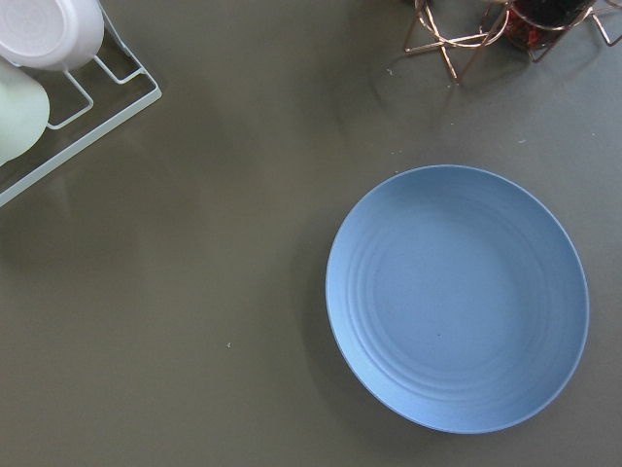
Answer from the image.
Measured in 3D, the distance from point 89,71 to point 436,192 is 34.9 centimeters.
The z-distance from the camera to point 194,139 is 42.5 centimeters.
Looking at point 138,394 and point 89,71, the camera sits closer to point 138,394.
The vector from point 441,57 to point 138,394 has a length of 42.6 centimeters.
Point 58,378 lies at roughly 37.0 centimeters from the camera.
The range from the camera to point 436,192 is 41.7 centimeters.
